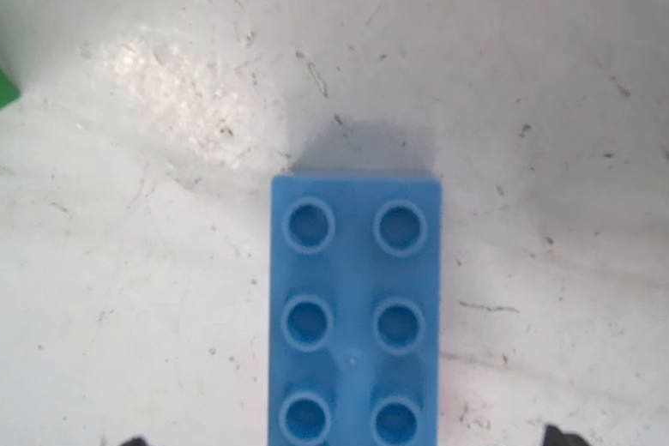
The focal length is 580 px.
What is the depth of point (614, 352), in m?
0.138
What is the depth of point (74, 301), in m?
0.141
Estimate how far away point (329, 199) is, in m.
0.104
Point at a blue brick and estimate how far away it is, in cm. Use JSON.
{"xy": [356, 226], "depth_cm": 10.4}
